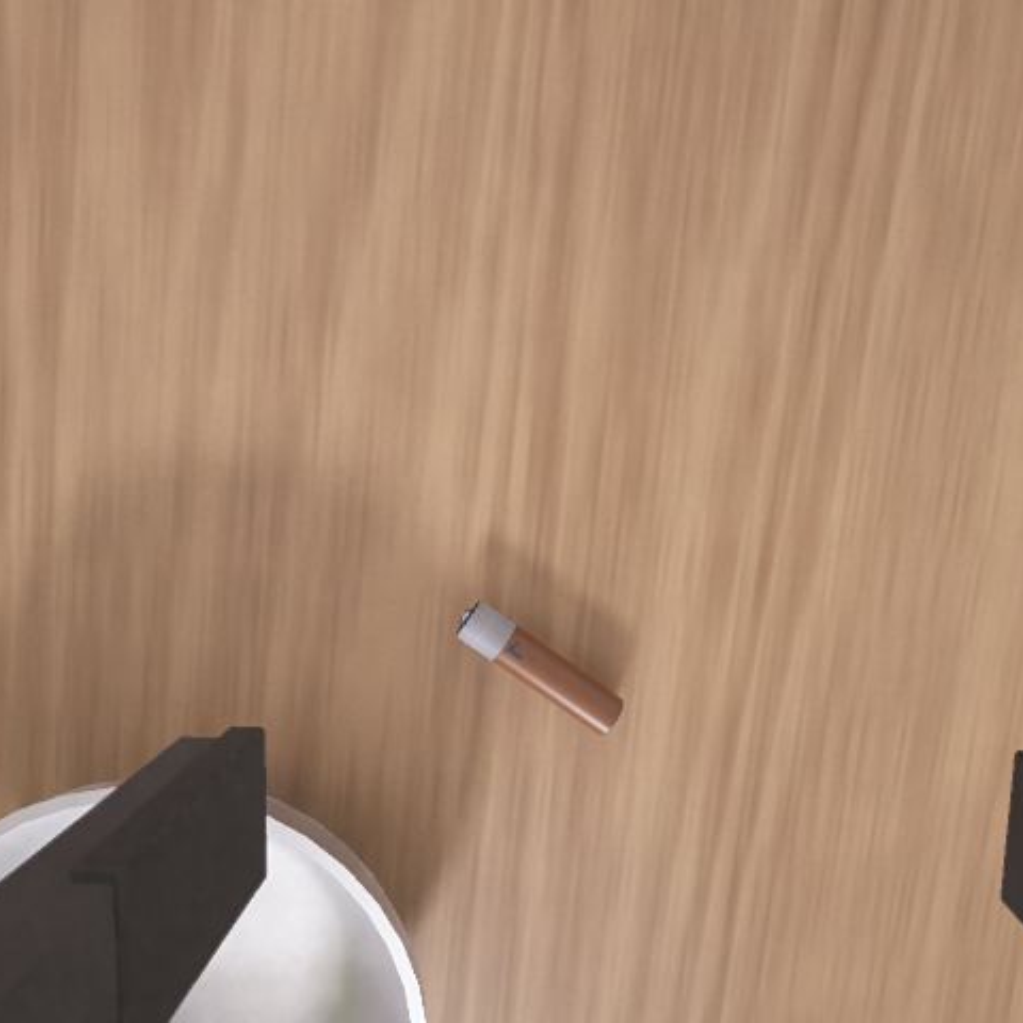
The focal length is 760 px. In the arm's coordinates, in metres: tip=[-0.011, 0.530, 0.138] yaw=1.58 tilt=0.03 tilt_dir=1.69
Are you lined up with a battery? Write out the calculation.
Battery: pixel (540, 668)
Spot straight below the gripper: (592, 628)
Offset right in the picture ~ -0.013 m
Offset up in the picture ~ -0.007 m
Picture right, in the arm's axes = (cos(yaw), sin(yaw)) = (cos(1.58), sin(1.58)) = (-0.009, 1.000)
Picture up, in the arm's axes = (-sin(yaw), cos(yaw)) = (-1.000, -0.009)
Move = offset right * picture right + offset up * picture up = -0.013 * (-0.009, 1.000) + (-0.007) * (-1.000, -0.009) = (0.007, -0.013) m
New position = tip + move = (-0.011, 0.530) + (0.007, -0.013) = (-0.004, 0.517) m
Length of the move = sqrt(0.007**2 + (-0.013)**2) = 0.015 m
Lined up (within 0.02 m)? 0.015 < 0.02, so yes
